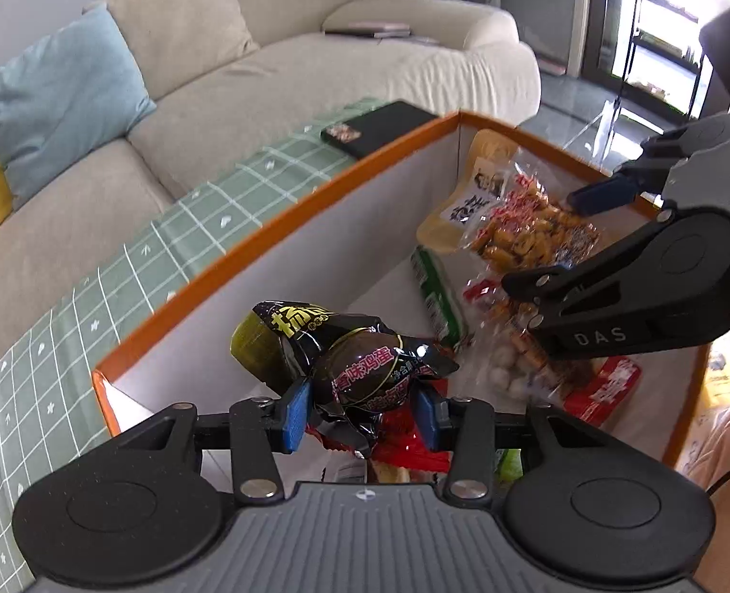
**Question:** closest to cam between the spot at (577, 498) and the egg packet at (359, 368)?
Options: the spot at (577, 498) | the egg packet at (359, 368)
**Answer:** the spot at (577, 498)

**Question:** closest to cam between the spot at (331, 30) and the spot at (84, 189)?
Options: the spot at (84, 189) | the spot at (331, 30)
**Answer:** the spot at (84, 189)

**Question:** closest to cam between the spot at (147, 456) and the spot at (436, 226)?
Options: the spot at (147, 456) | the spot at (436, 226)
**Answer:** the spot at (147, 456)

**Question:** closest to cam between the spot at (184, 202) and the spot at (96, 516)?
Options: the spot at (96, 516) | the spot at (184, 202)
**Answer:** the spot at (96, 516)

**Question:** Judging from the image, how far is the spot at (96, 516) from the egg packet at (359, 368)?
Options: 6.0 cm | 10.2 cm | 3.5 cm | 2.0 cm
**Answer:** 10.2 cm

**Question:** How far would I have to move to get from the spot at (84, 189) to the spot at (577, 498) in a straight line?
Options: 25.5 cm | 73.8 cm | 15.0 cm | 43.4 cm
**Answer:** 73.8 cm

